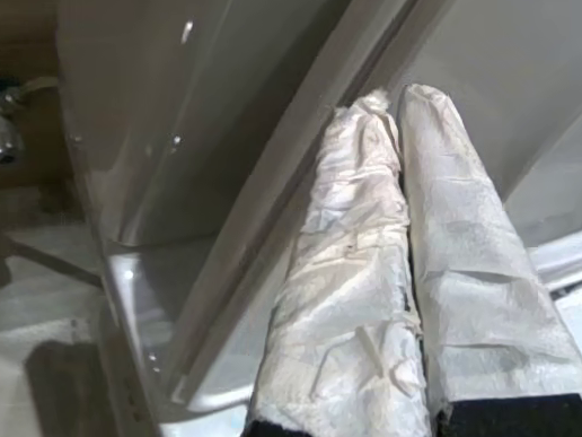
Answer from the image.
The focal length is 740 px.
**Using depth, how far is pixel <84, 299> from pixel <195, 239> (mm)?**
~446 mm

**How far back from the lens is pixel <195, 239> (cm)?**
~43.0 cm

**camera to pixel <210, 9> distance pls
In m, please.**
~0.230 m

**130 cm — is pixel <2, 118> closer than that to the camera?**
yes

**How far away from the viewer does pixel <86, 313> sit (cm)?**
~82.7 cm

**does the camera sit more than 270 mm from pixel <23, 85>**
yes

